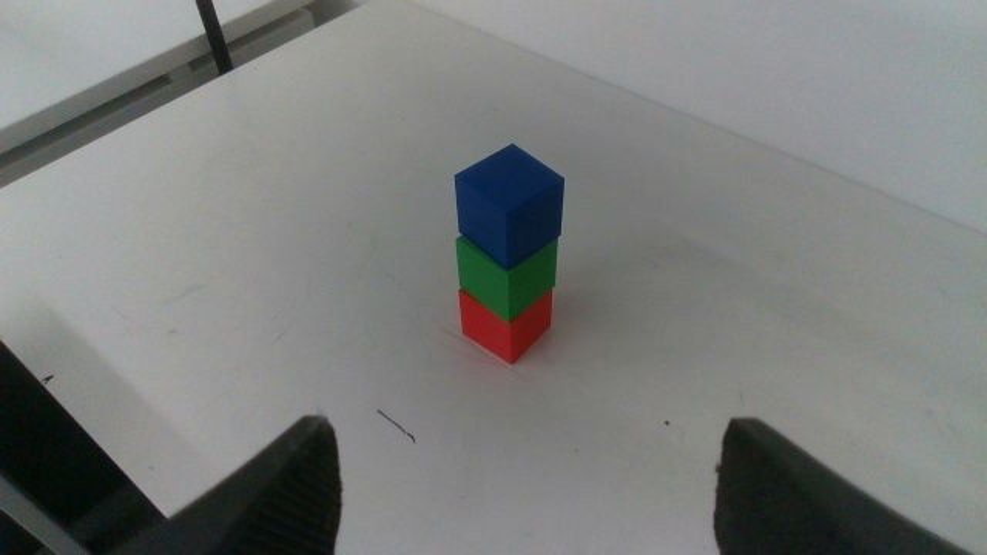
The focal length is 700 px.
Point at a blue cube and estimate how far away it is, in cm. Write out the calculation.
Location: (509, 187)
Endpoints: (463, 234), (557, 174)
Apparent size = sqrt((557 - 463)^2 + (234 - 174)^2) = 112 px
Physical size: about 7.3 cm
Distance = focal length * physical size / apparent size = 700 * 7.3 / 112 = 45.6 cm
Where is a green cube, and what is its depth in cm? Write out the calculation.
Location: (501, 287)
Endpoints: (460, 277), (553, 282)
Apparent size = sqrt((553 - 460)^2 + (282 - 277)^2) = 93 px
Physical size: about 6.7 cm
Distance = focal length * physical size / apparent size = 700 * 6.7 / 93 = 50.4 cm
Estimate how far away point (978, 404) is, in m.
0.491
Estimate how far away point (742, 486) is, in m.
0.107
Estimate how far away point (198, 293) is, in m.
0.572
